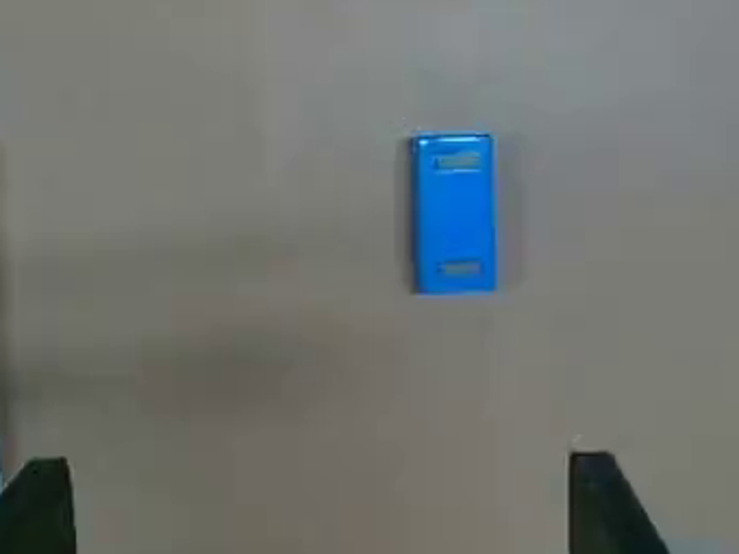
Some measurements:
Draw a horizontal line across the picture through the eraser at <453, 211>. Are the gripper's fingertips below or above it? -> below
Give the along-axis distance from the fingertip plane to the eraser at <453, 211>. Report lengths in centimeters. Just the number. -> 41.3
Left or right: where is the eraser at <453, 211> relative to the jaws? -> right
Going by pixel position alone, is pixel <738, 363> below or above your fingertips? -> above
